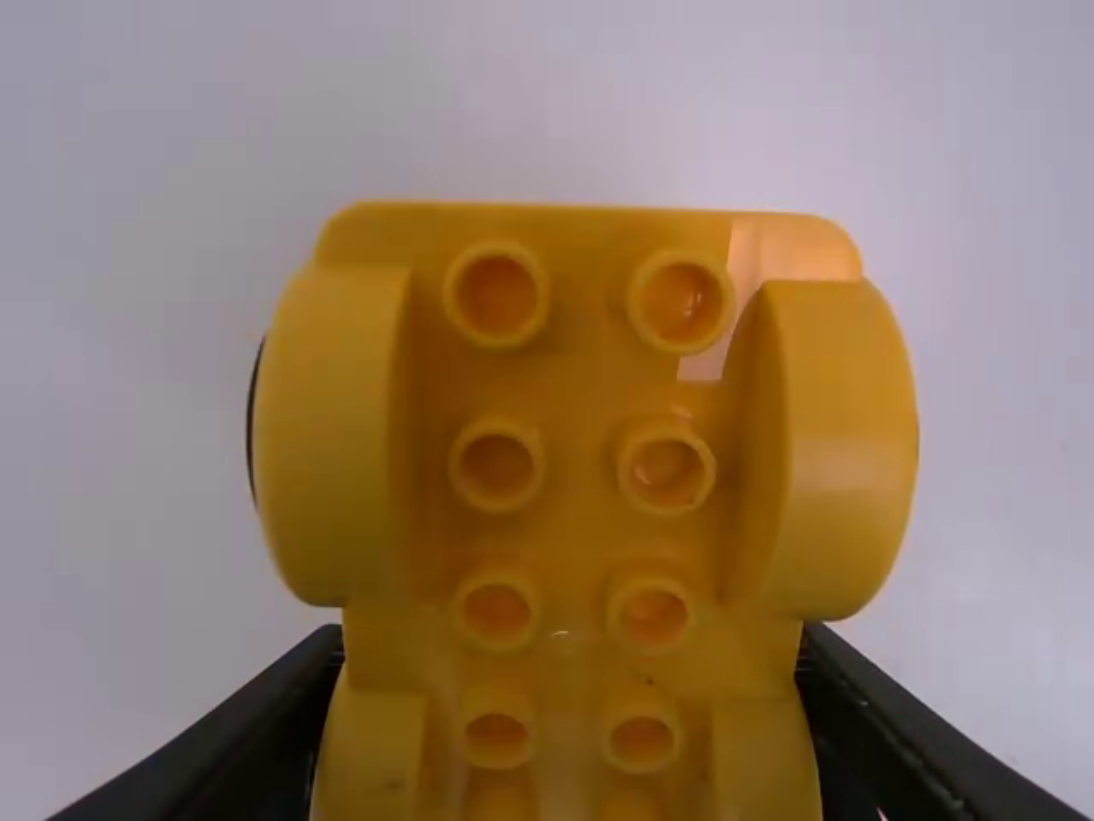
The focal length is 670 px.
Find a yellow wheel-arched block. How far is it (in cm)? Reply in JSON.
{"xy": [564, 413], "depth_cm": 6.8}
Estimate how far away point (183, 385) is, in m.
0.159
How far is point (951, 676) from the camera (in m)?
0.170
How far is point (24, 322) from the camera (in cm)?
15.6
